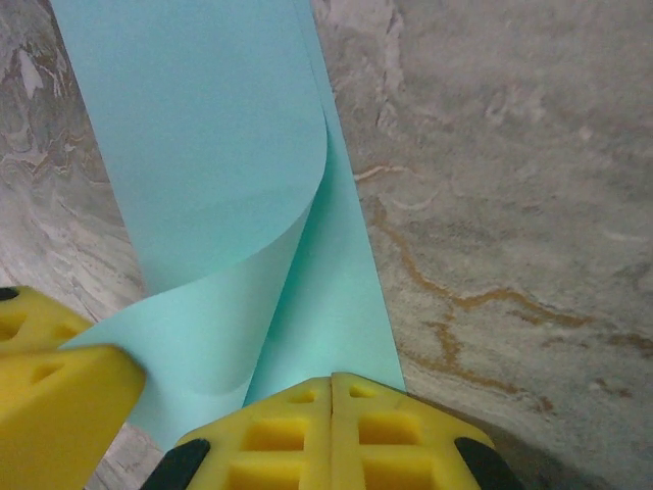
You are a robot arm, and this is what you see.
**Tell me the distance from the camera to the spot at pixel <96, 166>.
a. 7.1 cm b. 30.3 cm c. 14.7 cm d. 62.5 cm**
c.

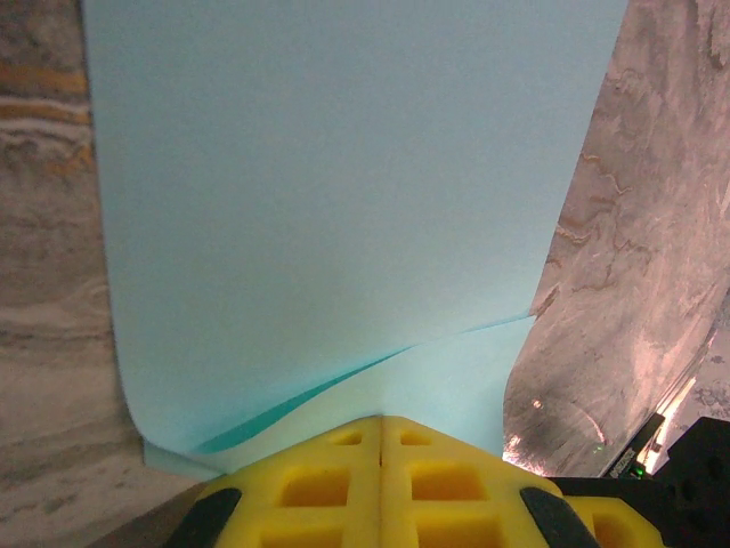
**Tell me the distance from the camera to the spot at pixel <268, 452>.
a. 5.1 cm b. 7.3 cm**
b.

